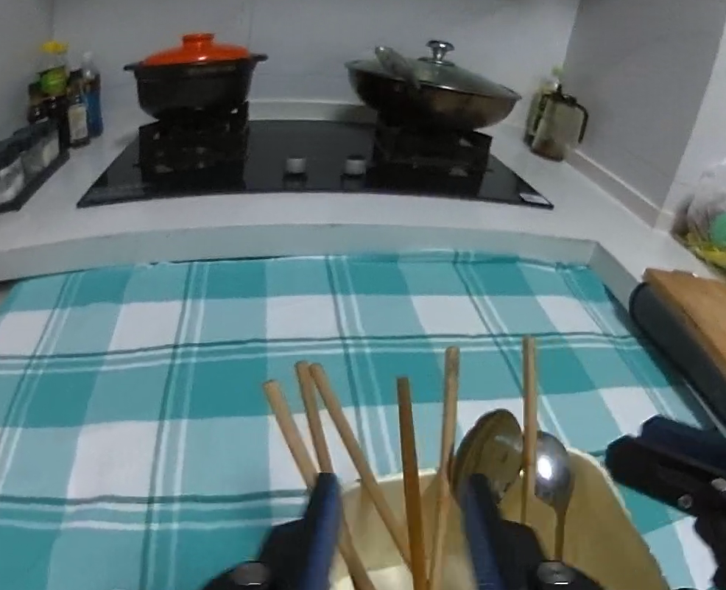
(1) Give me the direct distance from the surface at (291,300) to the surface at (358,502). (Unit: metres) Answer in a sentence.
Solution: My estimate is 0.334m.
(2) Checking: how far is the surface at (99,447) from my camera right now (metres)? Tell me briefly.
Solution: Roughly 0.324m from the viewpoint.
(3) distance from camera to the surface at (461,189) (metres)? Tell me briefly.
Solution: 0.706m.
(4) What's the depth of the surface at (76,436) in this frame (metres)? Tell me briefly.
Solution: 0.330m.
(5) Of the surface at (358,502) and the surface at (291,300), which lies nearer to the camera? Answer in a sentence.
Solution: The surface at (358,502) is the nearer one.
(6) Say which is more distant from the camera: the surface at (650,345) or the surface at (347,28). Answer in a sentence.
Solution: The farther one is the surface at (347,28).
